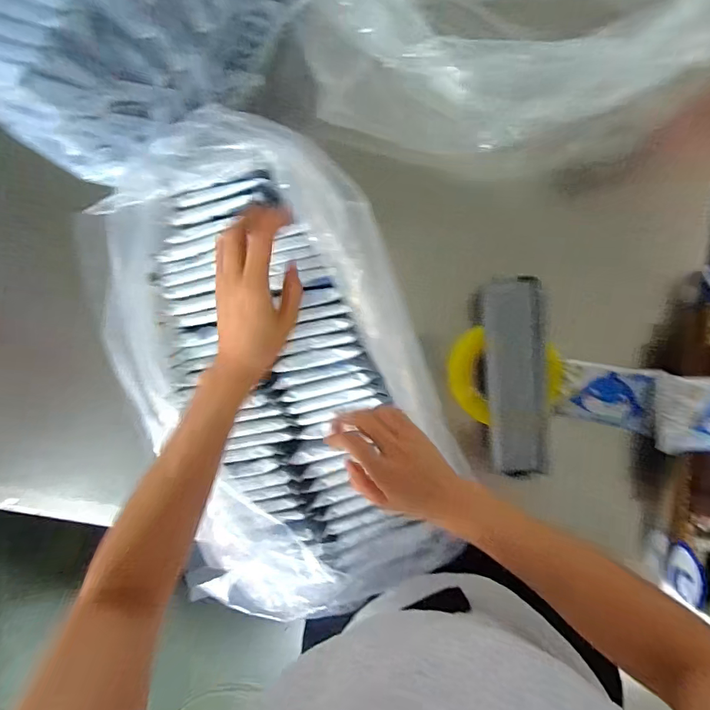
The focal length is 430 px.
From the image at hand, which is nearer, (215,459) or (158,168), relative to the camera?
(215,459)

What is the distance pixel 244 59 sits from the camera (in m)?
0.601

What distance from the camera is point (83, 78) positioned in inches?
16.46

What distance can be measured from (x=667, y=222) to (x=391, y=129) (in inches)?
16.21

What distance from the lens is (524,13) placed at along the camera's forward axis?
591 millimetres

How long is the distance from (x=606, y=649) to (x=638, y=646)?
0.022 m

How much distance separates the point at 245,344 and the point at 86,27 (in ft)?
1.116

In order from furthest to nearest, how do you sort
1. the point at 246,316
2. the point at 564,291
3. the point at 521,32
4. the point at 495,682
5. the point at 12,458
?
the point at 12,458
the point at 564,291
the point at 521,32
the point at 246,316
the point at 495,682

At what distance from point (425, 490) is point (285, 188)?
0.351m

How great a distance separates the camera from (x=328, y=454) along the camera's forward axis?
562mm

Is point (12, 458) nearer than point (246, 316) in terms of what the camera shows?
No

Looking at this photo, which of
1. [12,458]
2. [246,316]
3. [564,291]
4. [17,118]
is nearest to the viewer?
[246,316]

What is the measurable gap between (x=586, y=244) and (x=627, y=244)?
0.060 meters

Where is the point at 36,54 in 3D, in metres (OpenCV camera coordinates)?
(-0.276, -0.260, 0.369)

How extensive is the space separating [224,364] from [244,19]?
498 millimetres

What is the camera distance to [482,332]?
53.5 cm

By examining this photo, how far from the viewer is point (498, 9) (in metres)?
0.596

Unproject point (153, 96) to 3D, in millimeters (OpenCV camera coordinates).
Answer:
(-236, -303, 501)

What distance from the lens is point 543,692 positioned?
8.42 inches

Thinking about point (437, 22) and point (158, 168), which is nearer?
point (158, 168)

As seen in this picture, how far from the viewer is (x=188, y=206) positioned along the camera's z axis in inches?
22.75

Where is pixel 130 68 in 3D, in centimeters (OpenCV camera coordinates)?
(-24.1, -30.7, 45.7)

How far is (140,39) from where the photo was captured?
45.1cm
